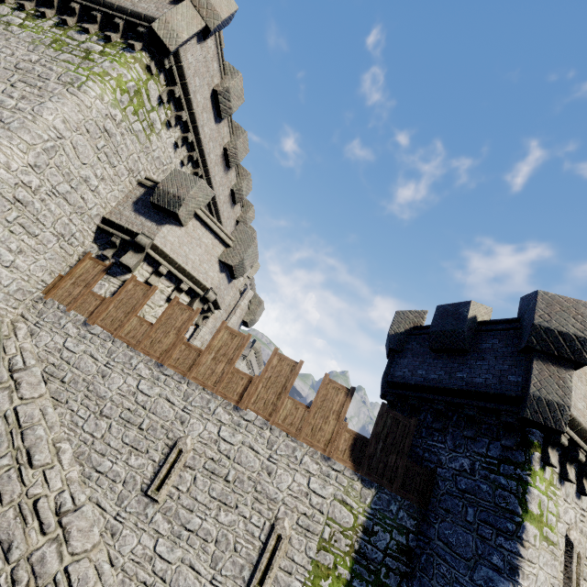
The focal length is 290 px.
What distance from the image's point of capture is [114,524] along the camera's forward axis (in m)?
7.77

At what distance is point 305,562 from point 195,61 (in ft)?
57.2

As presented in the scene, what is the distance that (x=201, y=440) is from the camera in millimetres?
8734

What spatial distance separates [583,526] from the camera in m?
7.74

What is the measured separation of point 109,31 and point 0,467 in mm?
14442

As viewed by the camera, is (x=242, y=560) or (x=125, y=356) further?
(x=125, y=356)

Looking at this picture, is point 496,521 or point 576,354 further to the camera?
point 576,354

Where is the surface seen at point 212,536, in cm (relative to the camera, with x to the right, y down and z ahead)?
(-215, 643, 778)

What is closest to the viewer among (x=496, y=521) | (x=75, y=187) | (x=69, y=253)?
(x=496, y=521)

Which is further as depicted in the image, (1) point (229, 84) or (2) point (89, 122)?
(1) point (229, 84)

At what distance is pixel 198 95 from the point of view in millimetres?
12797

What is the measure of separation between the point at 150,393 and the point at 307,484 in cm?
549

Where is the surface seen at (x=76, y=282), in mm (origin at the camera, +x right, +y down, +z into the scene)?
(-7928, -419, 10727)

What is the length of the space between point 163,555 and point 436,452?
26.4ft

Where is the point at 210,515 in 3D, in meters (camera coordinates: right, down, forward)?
(-2.25, 6.03, 7.96)

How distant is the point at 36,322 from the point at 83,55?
9.17 meters

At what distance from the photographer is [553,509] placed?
7.14 meters

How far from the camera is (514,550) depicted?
6.45 meters

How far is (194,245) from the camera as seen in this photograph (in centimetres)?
1236

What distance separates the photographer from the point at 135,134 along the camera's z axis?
36.7 feet

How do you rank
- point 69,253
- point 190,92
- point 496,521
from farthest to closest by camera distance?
point 190,92 > point 69,253 > point 496,521

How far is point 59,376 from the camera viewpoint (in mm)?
9289

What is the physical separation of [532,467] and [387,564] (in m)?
4.46
